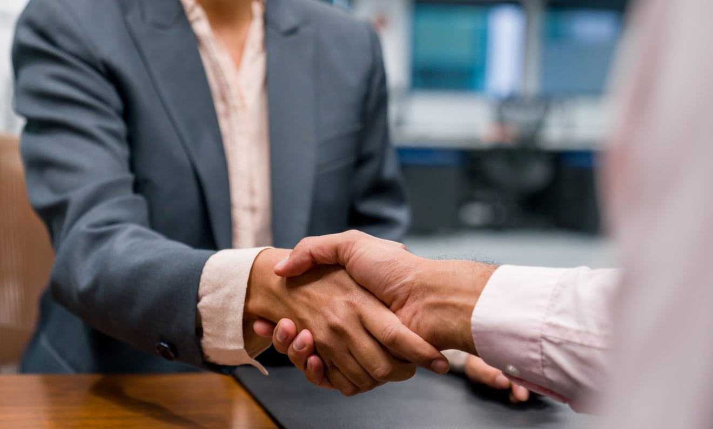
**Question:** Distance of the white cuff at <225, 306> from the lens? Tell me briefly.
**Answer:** About 34.9 inches from the camera.

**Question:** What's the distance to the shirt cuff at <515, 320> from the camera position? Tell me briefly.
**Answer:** Looks like 30.5 inches.

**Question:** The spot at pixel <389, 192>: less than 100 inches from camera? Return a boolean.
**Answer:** true

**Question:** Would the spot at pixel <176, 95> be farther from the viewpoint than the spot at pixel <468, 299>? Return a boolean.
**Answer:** true

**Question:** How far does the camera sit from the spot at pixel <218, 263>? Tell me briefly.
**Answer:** Close to 35.2 inches.

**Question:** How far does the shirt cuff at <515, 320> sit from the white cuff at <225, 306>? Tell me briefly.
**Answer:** ~10.0 inches

